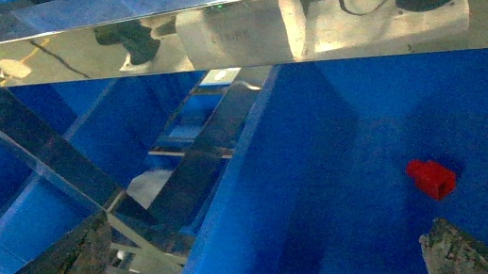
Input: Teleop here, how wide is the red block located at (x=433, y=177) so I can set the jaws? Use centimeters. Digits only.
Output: 4.4
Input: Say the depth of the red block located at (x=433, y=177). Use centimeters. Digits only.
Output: 48.9
